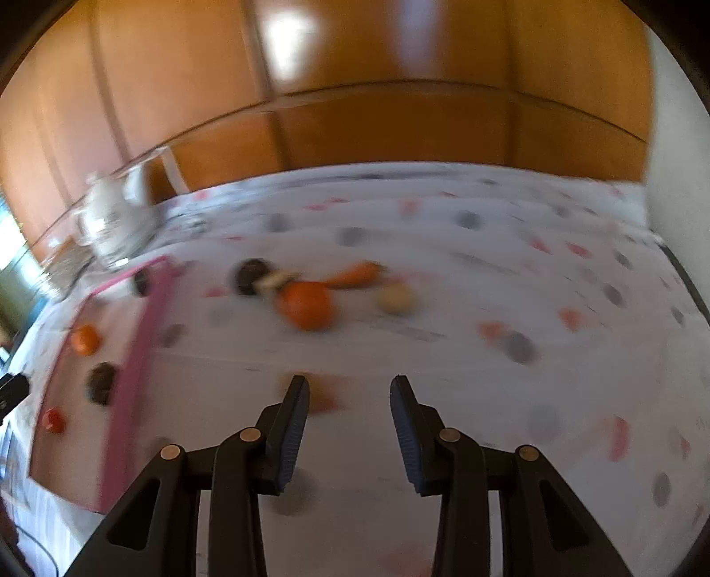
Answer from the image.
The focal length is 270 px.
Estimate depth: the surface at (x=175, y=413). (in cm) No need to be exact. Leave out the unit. 17
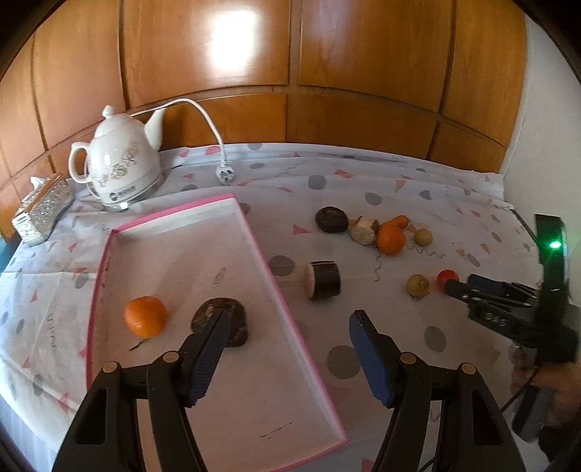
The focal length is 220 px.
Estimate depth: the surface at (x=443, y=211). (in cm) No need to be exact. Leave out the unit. 35
